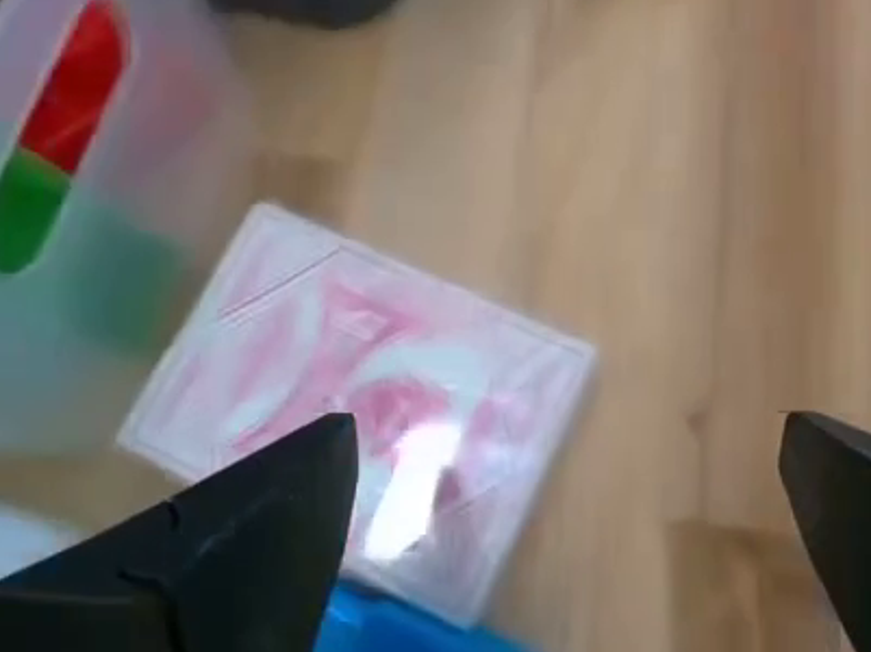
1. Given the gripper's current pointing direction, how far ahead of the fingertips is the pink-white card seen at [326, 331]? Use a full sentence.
The along-axis distance from the fingertips to the pink-white card seen at [326, 331] works out to 5.6 cm.
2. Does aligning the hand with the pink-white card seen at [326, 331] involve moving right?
No
